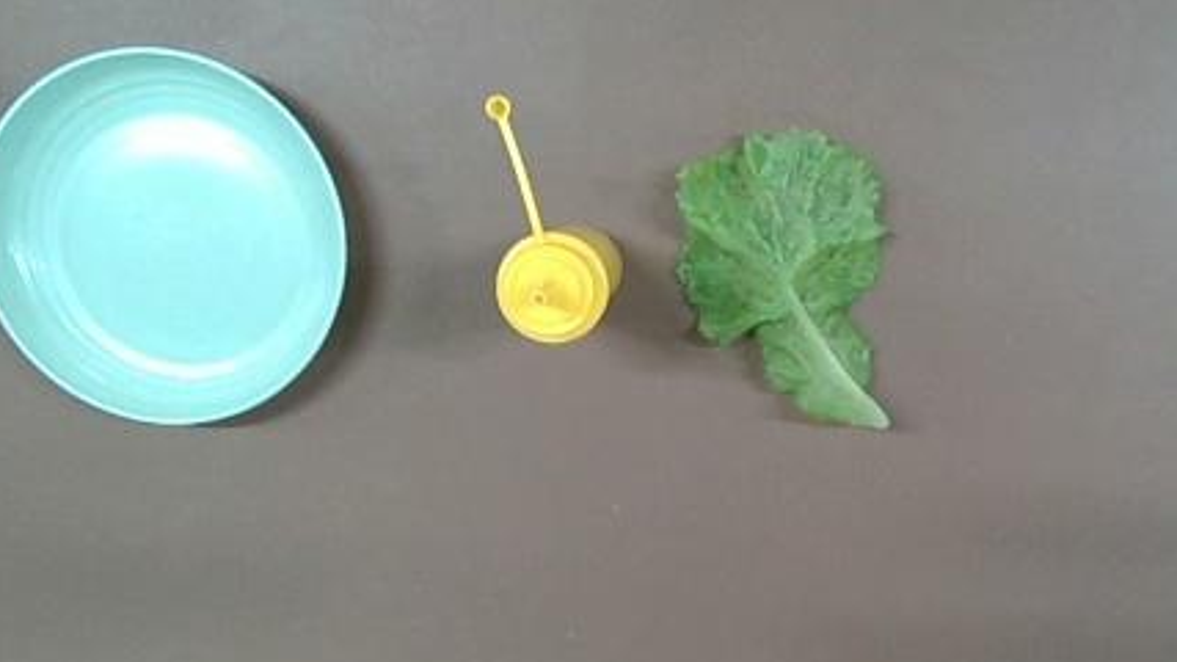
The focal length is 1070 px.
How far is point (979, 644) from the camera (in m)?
0.633
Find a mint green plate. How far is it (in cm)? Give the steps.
Location: (158, 222)
Edges: (159, 48), (159, 420)
Size in pixels = 420 - 48 = 372 px
True size: about 19.8 cm
Distance from the camera = focal length * true size / size in pixels = 1070 * 19.8 / 372 = 57.0 cm
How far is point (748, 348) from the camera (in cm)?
60.4
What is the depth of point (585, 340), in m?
0.602
